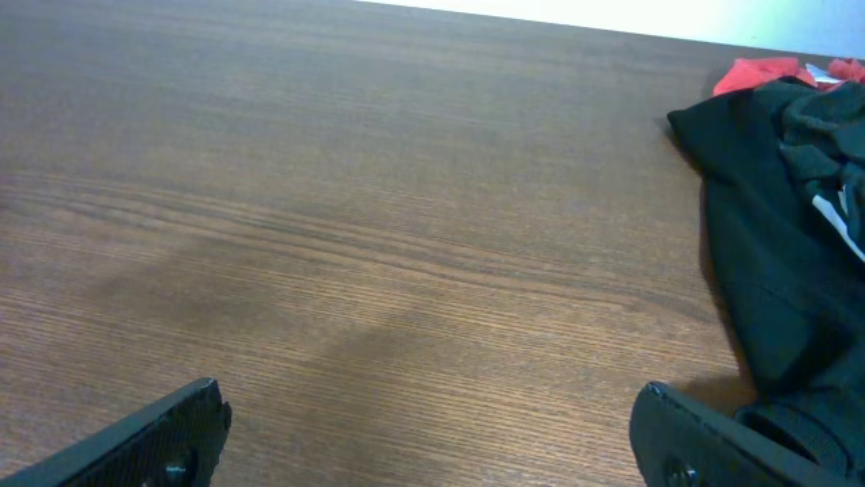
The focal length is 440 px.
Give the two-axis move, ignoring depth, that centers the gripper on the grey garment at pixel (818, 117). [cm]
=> 30.3cm right / 1.9cm up.
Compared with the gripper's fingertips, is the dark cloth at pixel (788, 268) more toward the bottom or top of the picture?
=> Top.
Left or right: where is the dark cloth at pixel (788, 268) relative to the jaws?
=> Right.
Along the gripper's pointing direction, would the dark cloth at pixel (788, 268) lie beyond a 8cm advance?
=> Yes.
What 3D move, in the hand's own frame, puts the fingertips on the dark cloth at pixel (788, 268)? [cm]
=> 21.9cm right / 5.4cm down / 16.5cm forward.
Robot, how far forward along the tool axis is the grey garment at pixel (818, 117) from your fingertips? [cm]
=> 28.0cm.
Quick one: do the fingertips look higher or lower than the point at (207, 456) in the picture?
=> Higher.
